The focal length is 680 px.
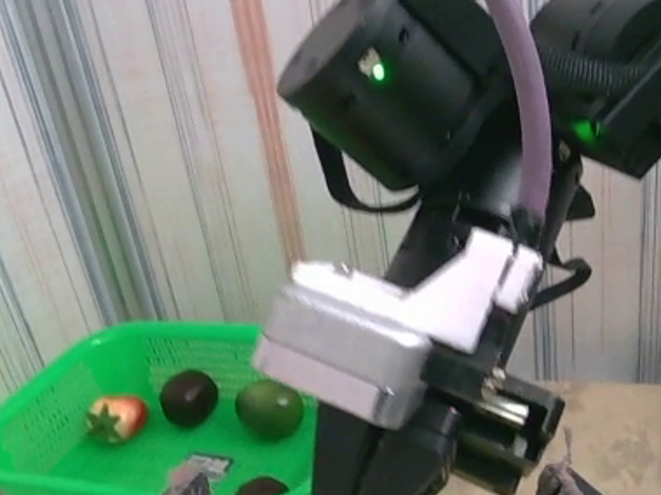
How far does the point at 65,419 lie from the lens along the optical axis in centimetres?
74.8

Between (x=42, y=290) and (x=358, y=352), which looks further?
(x=42, y=290)

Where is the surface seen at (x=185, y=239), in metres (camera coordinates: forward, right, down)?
(0.892, -0.187, -0.010)

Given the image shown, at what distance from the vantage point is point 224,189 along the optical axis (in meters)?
0.846

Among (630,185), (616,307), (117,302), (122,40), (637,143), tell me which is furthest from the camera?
(117,302)

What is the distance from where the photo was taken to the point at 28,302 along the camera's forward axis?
80.9cm

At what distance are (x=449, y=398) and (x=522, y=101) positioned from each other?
9.8 cm

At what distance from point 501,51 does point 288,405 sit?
20.65 inches

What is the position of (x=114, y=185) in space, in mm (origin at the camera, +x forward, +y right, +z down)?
(885, -276, -79)

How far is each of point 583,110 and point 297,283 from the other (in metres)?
0.134

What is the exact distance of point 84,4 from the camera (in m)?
0.802

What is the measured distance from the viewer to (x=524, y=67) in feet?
0.541

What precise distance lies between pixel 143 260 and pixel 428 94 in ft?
2.459

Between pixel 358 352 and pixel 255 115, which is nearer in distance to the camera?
pixel 358 352

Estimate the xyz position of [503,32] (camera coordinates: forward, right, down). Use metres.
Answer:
(0.167, 0.043, -0.053)

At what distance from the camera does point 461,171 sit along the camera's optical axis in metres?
0.258

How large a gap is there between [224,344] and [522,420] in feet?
1.914

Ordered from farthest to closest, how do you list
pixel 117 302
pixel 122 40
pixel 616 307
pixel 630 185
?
pixel 117 302
pixel 122 40
pixel 616 307
pixel 630 185

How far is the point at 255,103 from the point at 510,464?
2.047ft

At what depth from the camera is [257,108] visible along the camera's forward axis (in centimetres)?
79.0

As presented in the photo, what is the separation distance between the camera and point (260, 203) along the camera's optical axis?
83.8 cm

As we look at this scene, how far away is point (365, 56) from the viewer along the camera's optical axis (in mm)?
228
